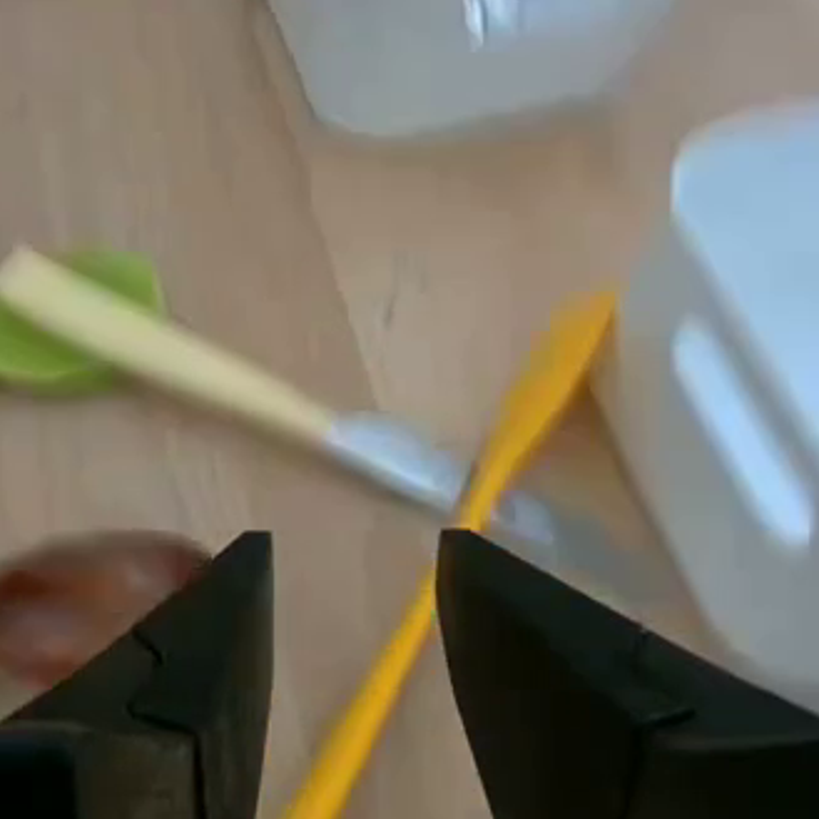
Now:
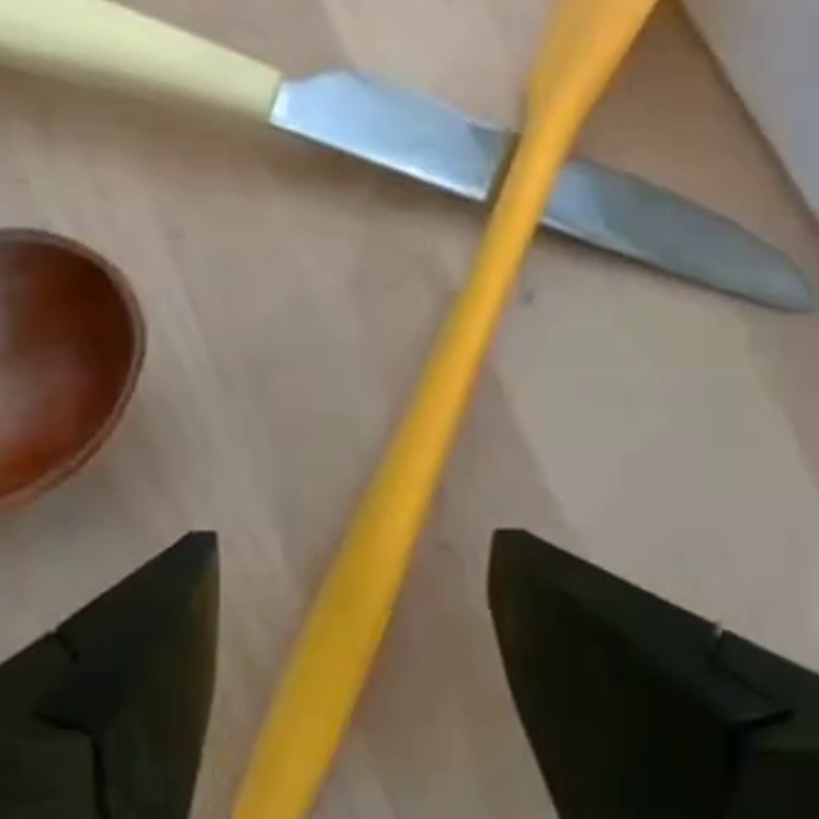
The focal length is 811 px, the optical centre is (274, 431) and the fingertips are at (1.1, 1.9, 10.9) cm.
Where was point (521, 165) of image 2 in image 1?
[477, 483]
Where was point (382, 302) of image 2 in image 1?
[382, 560]
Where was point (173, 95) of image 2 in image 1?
[266, 421]
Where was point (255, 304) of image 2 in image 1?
[303, 551]
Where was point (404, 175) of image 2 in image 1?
[405, 482]
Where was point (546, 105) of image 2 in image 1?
[496, 451]
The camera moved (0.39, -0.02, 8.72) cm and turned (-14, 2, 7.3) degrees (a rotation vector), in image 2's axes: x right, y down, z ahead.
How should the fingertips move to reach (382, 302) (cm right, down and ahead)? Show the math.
In image 1: (382, 560)
Lens distortion: small
With the camera's turn undone = (382, 560) rotated by (14, -2, -7.3) degrees = (355, 348)
Disparity in y = 348 - 302 = 46 px
Pixels from centre = 348 - 431 = -83 px
Depth = (focal length * move down - pixels from centre * move ahead) / disparity = (811 * (-0.02) - (-83) * 8.72) / 46 = (-16.22 - (-723.76)) / 46 = 707.54 / 46 = 15.4 cm
Right of the camera = (x - centre x) * depth / focal length = (382 - 274) * 15.4 / 811 = 2.1 cm
Down from the camera = (y - centre y) * depth / focal length = (302 - 431) * 15.4 / 811 = -2.4 cm
From the fingertips = (right, down, depth) - fingertips = (2.1, -2.4, 15.4) - (1.1, 1.9, 10.9) = (1.0, -4.3, 4.5) cm
If I closed now, would that point be between the fingertips? no
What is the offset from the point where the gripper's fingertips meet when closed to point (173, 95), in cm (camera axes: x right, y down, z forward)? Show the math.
In image 1: (266, 421)
Lens distortion: small
With the camera's turn undone = (266, 421) rotated by (14, -2, -7.3) degrees = (223, 222)
Disparity in y = 222 - 95 = 127 px
Pixels from centre = 222 - 431 = -209 px
Depth = (focal length * move down - pixels from centre * move ahead) / disparity = (811 * (-0.02) - (-209) * 8.72) / 127 = (-16.22 - (-1822.48)) / 127 = 1806.26 / 127 = 14.2 cm
Right of the camera = (x - centre x) * depth / focal length = (173 - 274) * 14.2 / 811 = -1.8 cm
Down from the camera = (y - centre y) * depth / focal length = (95 - 431) * 14.2 / 811 = -5.9 cm
From the fingertips = (right, down, depth) - fingertips = (-1.8, -5.9, 14.2) - (1.1, 1.9, 10.9) = (-2.9, -7.8, 3.3) cm
If I closed now, would that point be between the fingertips? no
